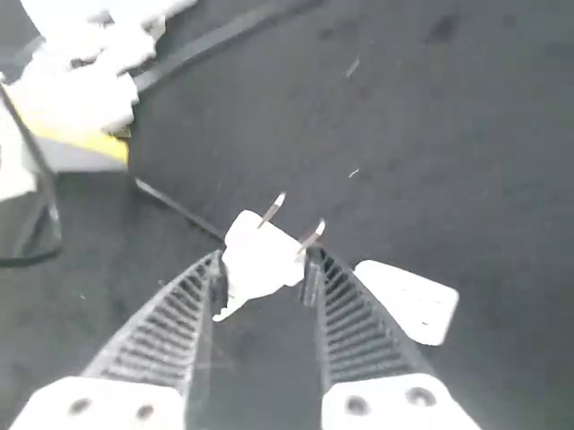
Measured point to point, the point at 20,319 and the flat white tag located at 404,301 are 221 mm apart.
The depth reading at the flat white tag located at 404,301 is 223 mm.
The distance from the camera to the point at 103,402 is 73 mm.
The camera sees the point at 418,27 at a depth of 253 mm.
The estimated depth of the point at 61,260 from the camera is 244 mm.
